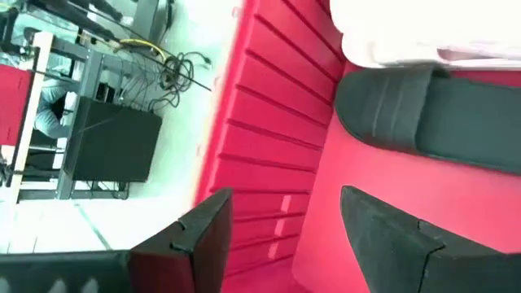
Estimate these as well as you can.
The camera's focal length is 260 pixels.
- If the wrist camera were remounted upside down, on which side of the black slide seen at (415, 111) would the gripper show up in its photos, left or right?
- Right
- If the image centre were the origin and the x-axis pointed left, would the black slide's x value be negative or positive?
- Negative
